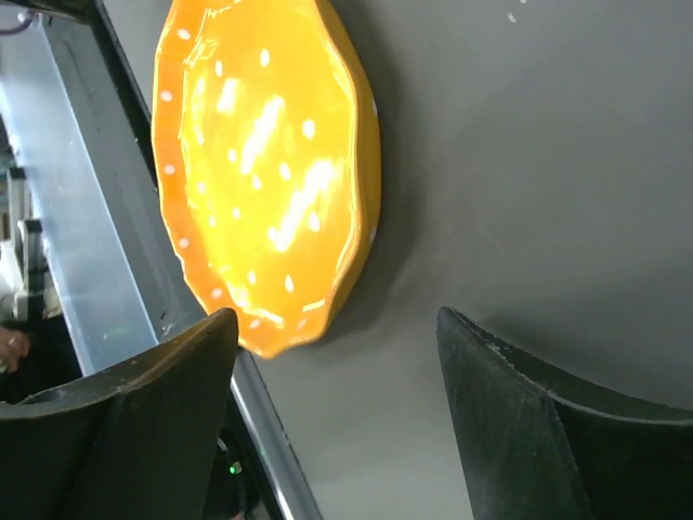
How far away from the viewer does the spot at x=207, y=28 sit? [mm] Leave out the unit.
228
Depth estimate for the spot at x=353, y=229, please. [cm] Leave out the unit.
15.7
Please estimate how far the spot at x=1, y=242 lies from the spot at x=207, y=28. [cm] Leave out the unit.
102.9
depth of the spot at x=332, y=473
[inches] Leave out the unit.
9.4
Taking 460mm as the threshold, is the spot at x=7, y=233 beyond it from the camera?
Yes
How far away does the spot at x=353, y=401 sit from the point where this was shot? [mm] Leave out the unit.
213
